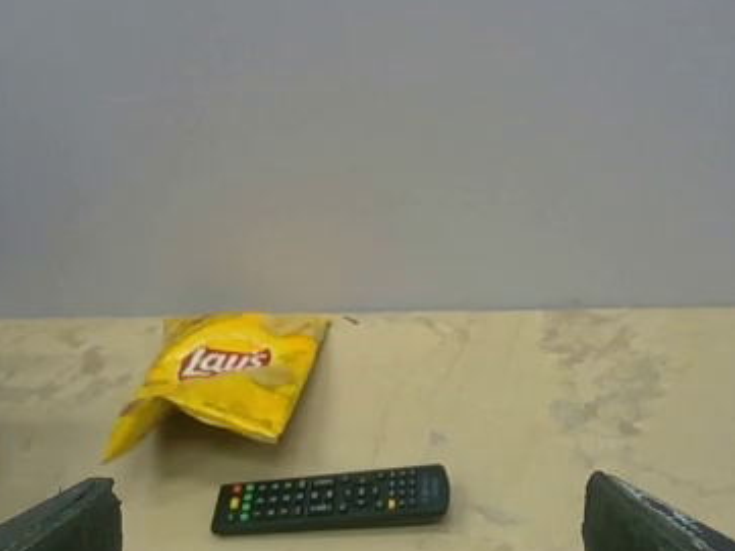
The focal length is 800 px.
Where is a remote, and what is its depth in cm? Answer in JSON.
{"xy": [377, 497], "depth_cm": 60.7}
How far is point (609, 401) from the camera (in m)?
0.680
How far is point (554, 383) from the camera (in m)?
0.705
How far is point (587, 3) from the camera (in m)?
0.598
